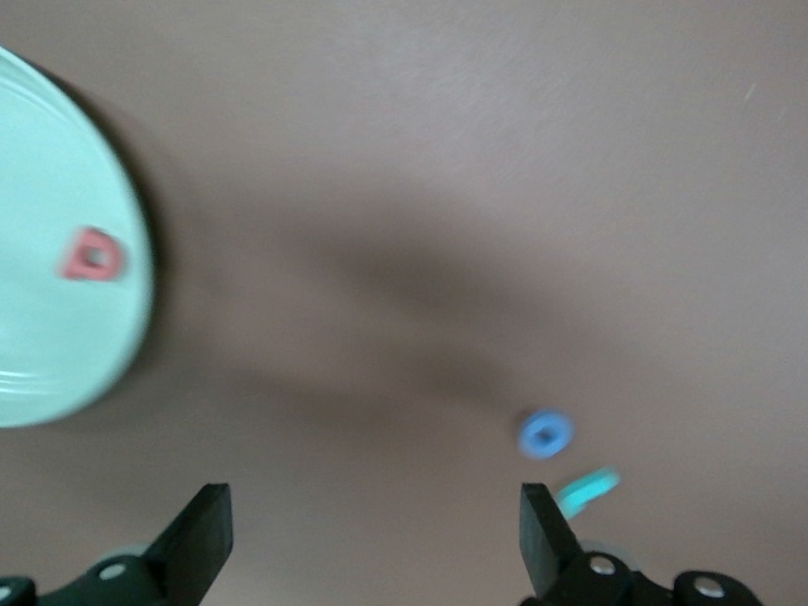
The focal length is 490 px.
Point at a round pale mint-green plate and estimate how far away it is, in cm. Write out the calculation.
Position in the image: (71, 331)
Edge pixels: (76, 106), (76, 409)
Span in pixels = 409 - 106 = 303 px
True span ≈ 15.4 cm
Depth = focal length × true span / span in pixels = 490 × 15.4 / 303 = 24.9 cm
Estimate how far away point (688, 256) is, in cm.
24.9
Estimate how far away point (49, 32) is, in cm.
23.2
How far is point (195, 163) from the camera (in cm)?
24.6
